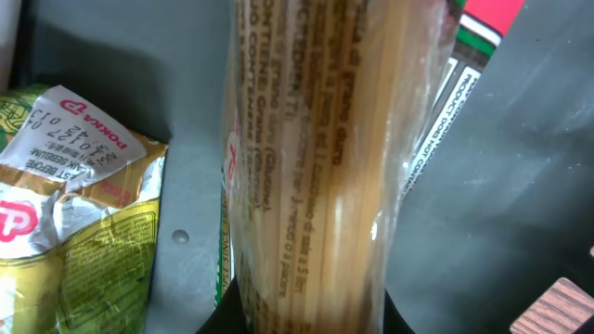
Which is closer to the camera if you compare the point at <115, 296> and the green snack bag seen at <75, 213>?

the green snack bag seen at <75, 213>

Give the depth of the point at <89, 321> relative to the camera.

roughly 96 millimetres

Depth reading at the point at <105, 120>?

roughly 90 millimetres

I'd like the distance from the camera to the point at <480, 286>.

roughly 115 millimetres

what depth is the point at <557, 185> at

roughly 105 millimetres

Give the depth of the point at <17, 183> relative to the camera.

roughly 72 millimetres

the depth at the point at <197, 211>?

roughly 116 millimetres

Measure the straight-line distance from the green snack bag seen at <75, 213> to the point at <480, 286>.

roughly 139 millimetres

